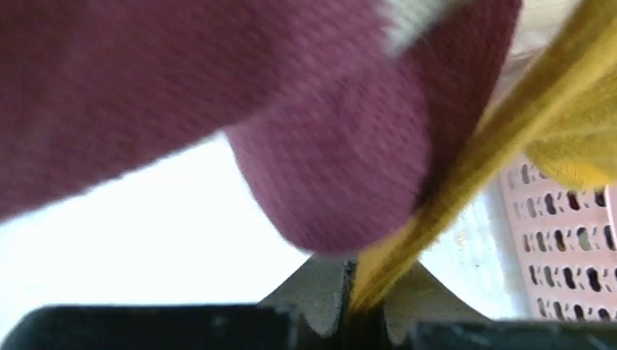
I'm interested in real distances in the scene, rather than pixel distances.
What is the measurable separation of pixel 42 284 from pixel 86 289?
25 millimetres

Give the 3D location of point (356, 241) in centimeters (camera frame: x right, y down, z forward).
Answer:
(0.8, 1.1, 8.0)

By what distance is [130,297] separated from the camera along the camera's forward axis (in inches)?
12.46

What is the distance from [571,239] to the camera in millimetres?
263

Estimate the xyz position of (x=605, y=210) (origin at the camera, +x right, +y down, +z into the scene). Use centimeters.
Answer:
(14.8, 1.8, 22.9)

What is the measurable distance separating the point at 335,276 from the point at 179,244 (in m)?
0.25

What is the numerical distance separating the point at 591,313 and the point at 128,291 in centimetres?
27.3

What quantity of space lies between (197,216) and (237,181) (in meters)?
0.03

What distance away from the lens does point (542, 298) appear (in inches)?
12.12

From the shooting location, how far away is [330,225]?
0.08m

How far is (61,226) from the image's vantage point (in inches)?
12.55

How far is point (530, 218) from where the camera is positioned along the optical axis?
30.7 centimetres

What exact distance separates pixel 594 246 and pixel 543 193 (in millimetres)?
49

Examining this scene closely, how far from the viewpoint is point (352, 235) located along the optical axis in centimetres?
7.9

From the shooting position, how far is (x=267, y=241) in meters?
0.33

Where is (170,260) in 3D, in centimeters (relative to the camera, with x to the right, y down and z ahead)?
(-8.6, 5.4, 32.2)

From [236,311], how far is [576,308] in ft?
0.97

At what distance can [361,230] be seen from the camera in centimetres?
7.9
